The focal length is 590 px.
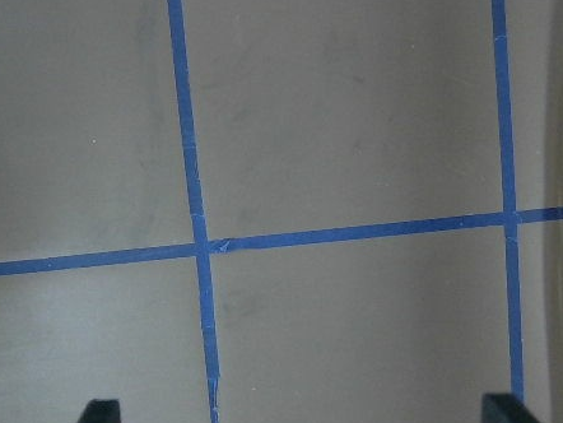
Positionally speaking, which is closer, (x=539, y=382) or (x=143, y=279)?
(x=143, y=279)

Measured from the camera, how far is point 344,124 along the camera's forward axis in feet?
1.46

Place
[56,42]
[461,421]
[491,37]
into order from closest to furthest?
[56,42] → [491,37] → [461,421]

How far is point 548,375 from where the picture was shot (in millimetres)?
485

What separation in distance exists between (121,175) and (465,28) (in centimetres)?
27.7

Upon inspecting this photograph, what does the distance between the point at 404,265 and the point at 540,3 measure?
22.0 cm

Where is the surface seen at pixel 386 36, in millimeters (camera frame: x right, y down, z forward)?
(77, -129, 439)

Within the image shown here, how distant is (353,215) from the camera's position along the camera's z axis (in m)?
0.46

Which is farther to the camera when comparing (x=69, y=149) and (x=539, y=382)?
(x=539, y=382)

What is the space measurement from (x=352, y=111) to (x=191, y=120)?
0.12m

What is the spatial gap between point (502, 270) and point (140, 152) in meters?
0.29

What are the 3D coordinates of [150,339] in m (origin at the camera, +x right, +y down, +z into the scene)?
(-0.100, 0.098, 0.454)

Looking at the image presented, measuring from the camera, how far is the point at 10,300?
1.446ft

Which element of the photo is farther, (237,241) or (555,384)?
(555,384)

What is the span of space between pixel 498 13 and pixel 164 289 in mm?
324

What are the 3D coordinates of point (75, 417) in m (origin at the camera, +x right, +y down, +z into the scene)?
(-0.160, 0.160, 0.457)

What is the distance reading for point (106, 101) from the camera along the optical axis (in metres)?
0.43

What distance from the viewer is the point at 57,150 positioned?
429mm

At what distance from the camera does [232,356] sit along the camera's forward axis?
0.46 meters

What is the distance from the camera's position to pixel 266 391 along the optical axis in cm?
46.7

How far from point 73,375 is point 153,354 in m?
0.06

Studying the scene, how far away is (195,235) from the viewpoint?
446 mm

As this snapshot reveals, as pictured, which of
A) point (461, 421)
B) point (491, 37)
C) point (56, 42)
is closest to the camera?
point (56, 42)
